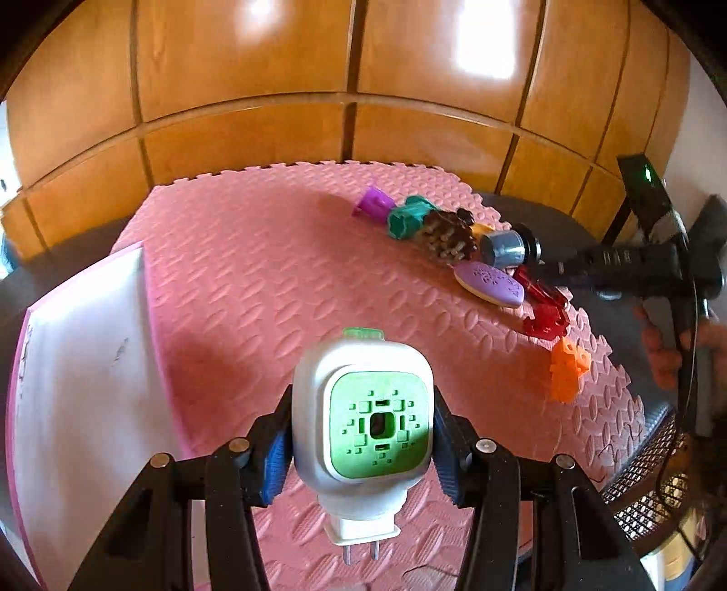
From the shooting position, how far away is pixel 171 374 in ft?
0.551

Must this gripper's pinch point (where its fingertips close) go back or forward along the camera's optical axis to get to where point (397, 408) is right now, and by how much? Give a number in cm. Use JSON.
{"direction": "back", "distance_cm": 4.4}

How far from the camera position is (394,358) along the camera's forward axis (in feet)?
0.297

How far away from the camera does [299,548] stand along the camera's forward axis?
0.366 ft

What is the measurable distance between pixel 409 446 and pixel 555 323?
0.212m

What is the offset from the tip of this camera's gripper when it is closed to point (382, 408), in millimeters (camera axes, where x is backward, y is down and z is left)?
(46, -6, -7)

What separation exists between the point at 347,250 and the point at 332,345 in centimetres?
21.0

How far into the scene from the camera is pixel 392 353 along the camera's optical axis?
0.299 feet

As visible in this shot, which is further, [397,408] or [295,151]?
[295,151]

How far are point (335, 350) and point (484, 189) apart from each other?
66.1cm

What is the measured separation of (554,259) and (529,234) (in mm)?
84

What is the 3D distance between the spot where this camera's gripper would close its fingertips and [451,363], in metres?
0.103

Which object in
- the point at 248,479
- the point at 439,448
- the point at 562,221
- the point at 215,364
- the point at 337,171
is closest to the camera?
the point at 248,479

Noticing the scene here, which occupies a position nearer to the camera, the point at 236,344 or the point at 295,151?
the point at 236,344

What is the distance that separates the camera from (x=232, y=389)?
0.171 m

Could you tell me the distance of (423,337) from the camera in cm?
22.0

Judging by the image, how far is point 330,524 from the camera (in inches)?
3.64

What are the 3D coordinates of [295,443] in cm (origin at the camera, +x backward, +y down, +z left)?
(-8.4, 4.2, 2.2)

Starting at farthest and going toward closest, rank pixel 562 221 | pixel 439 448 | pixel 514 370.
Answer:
pixel 562 221
pixel 514 370
pixel 439 448

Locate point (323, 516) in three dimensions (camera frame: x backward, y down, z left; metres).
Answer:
(-0.127, 0.112, 0.021)

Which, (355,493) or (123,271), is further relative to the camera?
(123,271)

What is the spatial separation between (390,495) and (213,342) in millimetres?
170

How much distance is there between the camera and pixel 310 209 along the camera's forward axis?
1.084 ft

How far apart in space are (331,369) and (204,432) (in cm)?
12.6

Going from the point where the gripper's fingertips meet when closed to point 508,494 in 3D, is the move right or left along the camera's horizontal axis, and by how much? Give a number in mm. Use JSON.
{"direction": "right", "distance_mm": 36}

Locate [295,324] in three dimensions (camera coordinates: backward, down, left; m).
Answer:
(-0.214, 0.006, 0.051)

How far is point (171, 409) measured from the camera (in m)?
0.149
